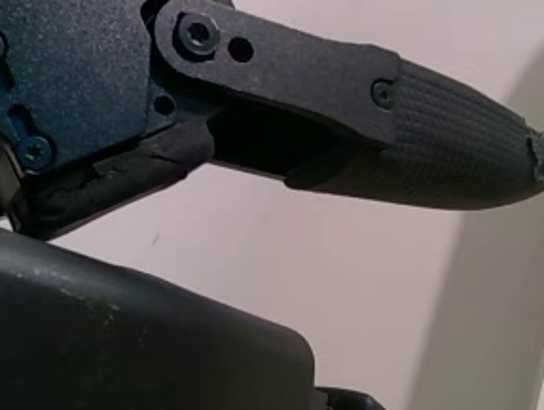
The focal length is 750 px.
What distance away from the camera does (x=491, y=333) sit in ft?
2.75

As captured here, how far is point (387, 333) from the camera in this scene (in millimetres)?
851

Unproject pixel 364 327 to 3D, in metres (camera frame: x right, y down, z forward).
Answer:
(0.103, 0.136, 0.849)

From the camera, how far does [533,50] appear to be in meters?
1.08

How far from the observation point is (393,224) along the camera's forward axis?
87.2 cm

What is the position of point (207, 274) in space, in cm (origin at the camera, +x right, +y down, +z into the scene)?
(-5.3, 5.6, 61.8)

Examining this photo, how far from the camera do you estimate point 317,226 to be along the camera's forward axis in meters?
0.87

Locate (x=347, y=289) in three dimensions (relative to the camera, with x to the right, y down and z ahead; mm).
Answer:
(85, 94, 857)

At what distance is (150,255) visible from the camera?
0.51 metres

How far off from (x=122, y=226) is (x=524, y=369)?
1.743 feet

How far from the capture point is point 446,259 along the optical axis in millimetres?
877

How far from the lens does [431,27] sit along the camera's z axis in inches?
44.14

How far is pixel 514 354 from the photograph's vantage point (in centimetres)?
82.4
